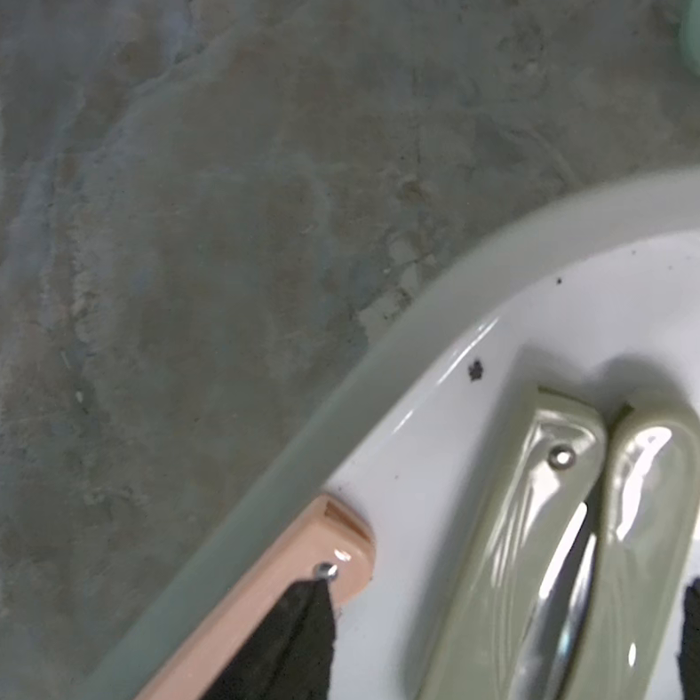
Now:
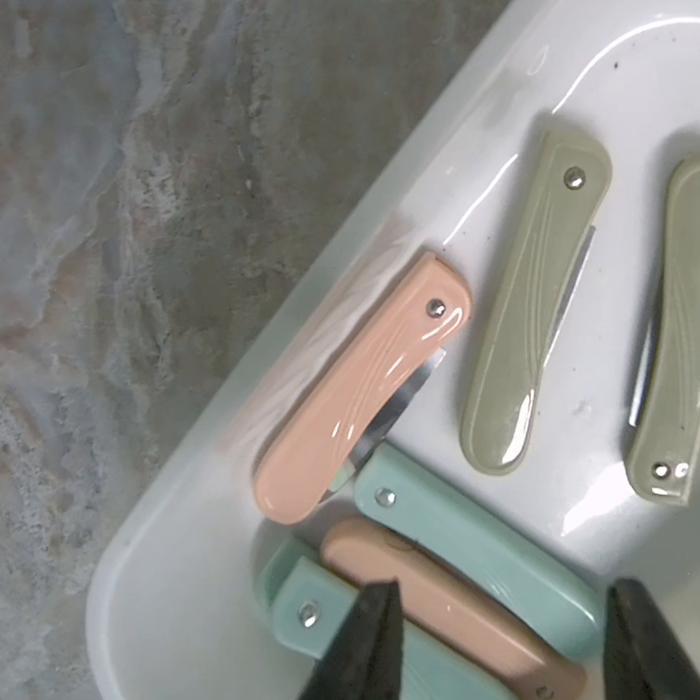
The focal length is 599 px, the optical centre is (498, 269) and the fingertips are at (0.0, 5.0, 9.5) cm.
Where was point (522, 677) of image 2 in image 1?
out of view
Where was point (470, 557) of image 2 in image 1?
out of view
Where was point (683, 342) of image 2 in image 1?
[616, 623]
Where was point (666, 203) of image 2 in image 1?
[608, 454]
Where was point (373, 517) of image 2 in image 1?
out of view
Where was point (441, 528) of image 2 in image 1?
out of view
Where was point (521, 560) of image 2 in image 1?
out of view
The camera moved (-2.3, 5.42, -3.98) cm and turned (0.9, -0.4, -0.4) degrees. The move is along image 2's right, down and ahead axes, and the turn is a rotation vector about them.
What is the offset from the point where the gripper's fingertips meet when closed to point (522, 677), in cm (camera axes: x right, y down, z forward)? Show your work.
Same point in image 1: out of view, so can't triangulate
Depth by eye ~ 20.0 cm
Right of the camera ~ 0.8 cm
Down from the camera ~ 12.8 cm
Offset = (right, down, depth) - fingertips = (0.8, 12.8, 20.0) - (0.0, 5.0, 9.5) = (0.8, 7.8, 10.5) cm
Would the fingertips close on that exact spot? no
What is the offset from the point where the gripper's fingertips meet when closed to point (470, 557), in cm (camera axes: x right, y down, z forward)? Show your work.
Same point in image 1: out of view, so can't triangulate
Depth by eye ~ 19.4 cm
Right of the camera ~ -0.9 cm
Down from the camera ~ 8.7 cm
Offset = (right, down, depth) - fingertips = (-0.9, 8.7, 19.4) - (0.0, 5.0, 9.5) = (-0.9, 3.7, 9.9) cm
Would the fingertips close on that exact spot? no
